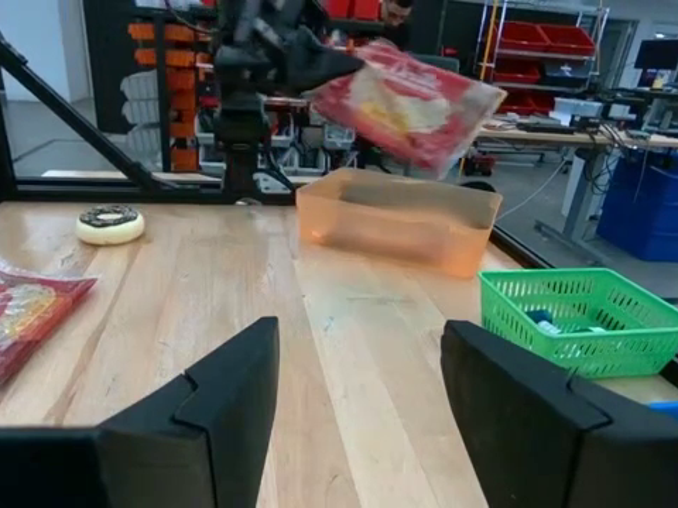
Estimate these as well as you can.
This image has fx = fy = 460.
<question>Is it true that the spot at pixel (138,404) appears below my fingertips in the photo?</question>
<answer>yes</answer>
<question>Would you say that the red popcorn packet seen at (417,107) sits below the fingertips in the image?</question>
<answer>no</answer>
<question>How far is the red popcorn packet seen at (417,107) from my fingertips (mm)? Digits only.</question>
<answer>371</answer>
